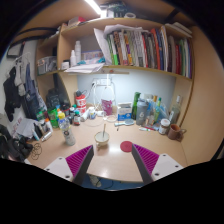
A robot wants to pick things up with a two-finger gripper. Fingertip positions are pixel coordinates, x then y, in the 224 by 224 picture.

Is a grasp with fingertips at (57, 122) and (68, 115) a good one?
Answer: Yes

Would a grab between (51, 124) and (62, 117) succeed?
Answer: No

